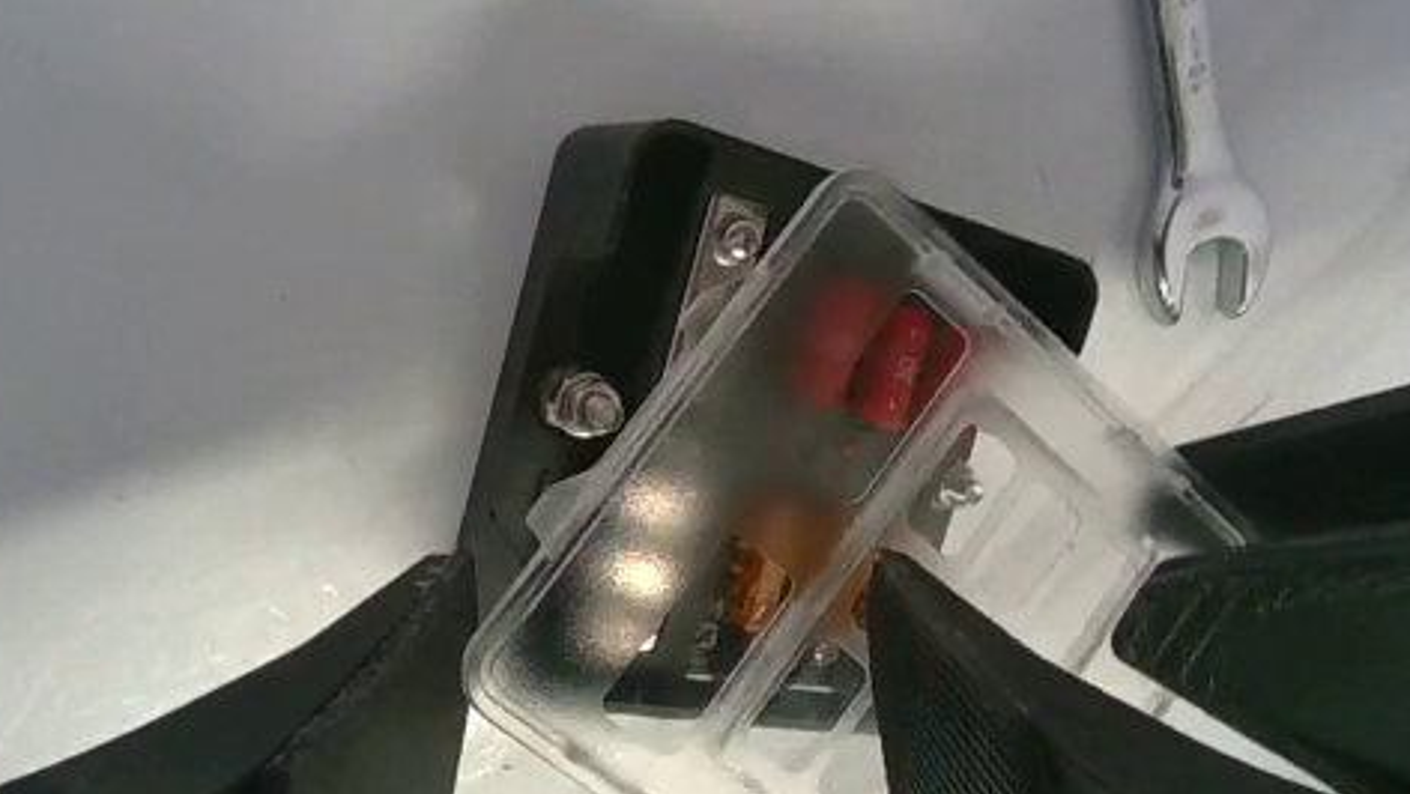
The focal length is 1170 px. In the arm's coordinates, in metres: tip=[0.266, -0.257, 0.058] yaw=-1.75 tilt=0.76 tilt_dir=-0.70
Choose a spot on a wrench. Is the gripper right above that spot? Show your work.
Wrench: at (1205, 204)
Going straight down, the gripper lands at: (623, 566)
Offset right in the image ≈ 0.148 m
Offset up in the image ≈ 0.041 m
Image right, in the arm's axes = (cos(yaw), sin(yaw)) = (cos(-1.75), sin(-1.75)) = (-0.178, -0.984)
Image up, in the arm's axes = (-sin(yaw), cos(yaw)) = (0.984, -0.178)
Move = offset right * image right + offset up * image up = 0.148 * (-0.178, -0.984) + 0.041 * (0.984, -0.178) = (0.014, -0.153) m
New position = tip + move = (0.266, -0.257) + (0.014, -0.153) = (0.280, -0.410) m
Length of the move = sqrt(0.014^2 + (-0.153)^2) = 0.154 m
Lined up (within 0.02 m)? 0.154 >= 0.02, so no
